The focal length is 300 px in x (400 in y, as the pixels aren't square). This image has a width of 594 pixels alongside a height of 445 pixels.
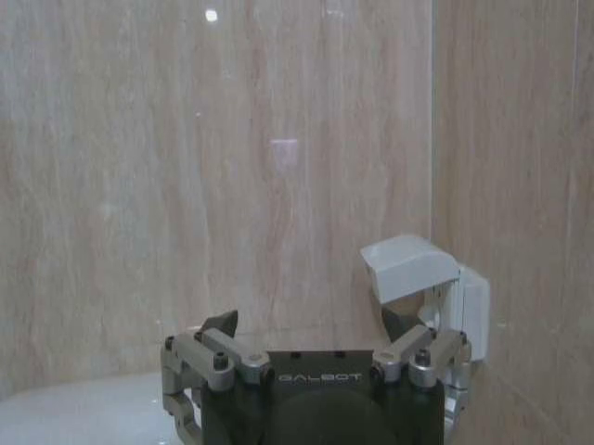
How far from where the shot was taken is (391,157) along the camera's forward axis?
456mm

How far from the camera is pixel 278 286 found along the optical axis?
467mm

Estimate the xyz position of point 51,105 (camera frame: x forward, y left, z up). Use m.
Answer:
(0.417, 0.351, 0.130)

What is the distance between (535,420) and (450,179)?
252 mm

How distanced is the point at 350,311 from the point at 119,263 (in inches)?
14.28

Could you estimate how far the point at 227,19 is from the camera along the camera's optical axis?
415mm

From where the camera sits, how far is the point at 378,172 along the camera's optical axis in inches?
18.08

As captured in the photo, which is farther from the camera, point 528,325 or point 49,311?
point 49,311

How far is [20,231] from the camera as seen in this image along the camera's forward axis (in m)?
0.438

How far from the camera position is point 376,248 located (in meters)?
0.427

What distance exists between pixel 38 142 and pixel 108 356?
0.258 meters

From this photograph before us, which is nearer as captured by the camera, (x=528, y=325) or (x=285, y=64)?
(x=528, y=325)

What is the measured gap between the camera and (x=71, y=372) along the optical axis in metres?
0.453

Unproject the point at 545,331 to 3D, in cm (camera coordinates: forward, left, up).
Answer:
(30.4, -25.7, -8.2)

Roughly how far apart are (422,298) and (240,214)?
0.284 meters

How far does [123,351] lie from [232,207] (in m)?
0.242

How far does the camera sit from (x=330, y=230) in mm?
465

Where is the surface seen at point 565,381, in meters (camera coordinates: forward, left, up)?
(0.287, -0.262, -0.114)

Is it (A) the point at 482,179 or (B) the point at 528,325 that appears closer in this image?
(B) the point at 528,325

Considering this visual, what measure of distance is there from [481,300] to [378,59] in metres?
0.284

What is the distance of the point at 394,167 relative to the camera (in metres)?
0.459
